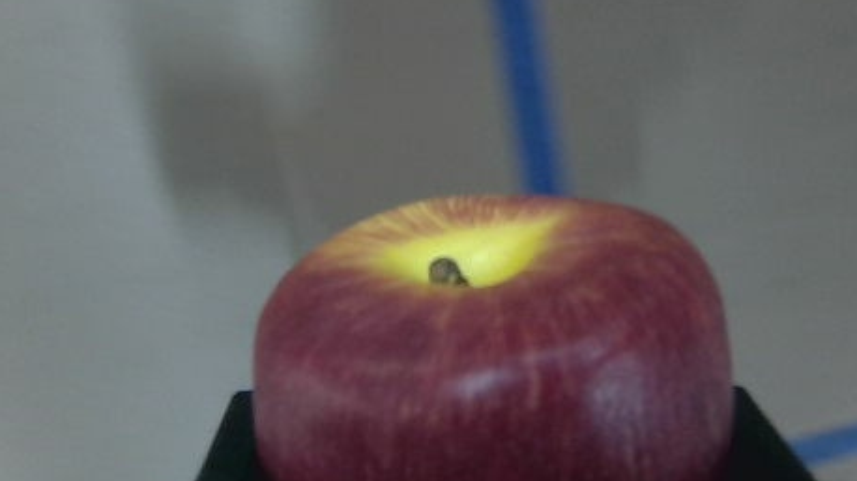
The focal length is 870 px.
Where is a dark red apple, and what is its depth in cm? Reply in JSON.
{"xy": [494, 378], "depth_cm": 12.0}
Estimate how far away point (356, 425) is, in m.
0.119
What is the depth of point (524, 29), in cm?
19.9
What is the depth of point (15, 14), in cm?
18.7
